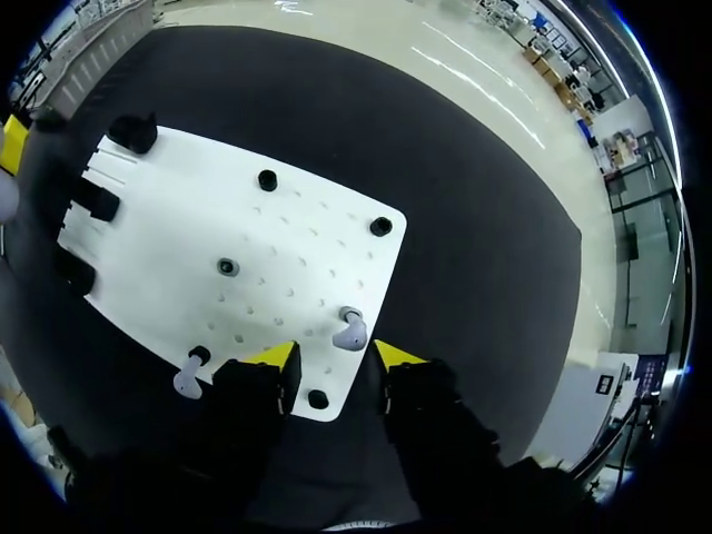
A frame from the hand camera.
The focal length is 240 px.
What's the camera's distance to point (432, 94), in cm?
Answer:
around 20.4 centimetres
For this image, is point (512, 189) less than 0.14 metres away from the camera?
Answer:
no
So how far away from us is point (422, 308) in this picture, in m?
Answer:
around 0.167 metres
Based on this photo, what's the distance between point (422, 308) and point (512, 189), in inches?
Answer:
around 7.5 inches
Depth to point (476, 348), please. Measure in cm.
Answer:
around 17.7 centimetres
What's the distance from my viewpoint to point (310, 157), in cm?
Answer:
around 16.1 centimetres
